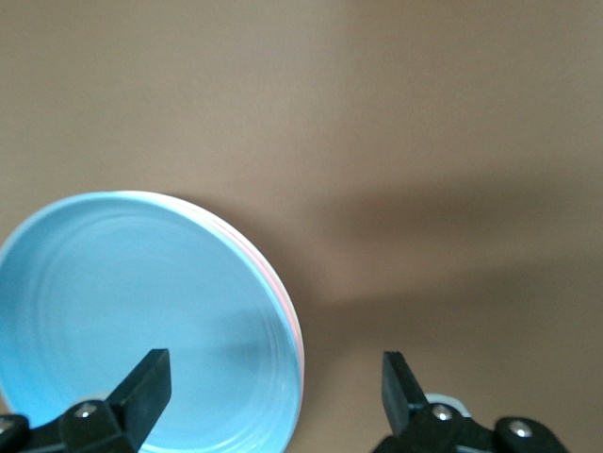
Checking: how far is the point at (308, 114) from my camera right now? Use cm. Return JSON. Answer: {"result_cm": 21.4}
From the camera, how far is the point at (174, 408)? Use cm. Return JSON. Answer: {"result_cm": 24.4}
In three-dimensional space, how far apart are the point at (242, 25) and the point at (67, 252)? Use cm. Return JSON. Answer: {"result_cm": 17.5}
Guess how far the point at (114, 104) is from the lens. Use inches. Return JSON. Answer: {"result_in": 9.0}
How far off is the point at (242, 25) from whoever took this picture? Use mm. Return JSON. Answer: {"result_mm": 211}
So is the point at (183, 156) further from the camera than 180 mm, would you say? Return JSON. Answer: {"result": true}
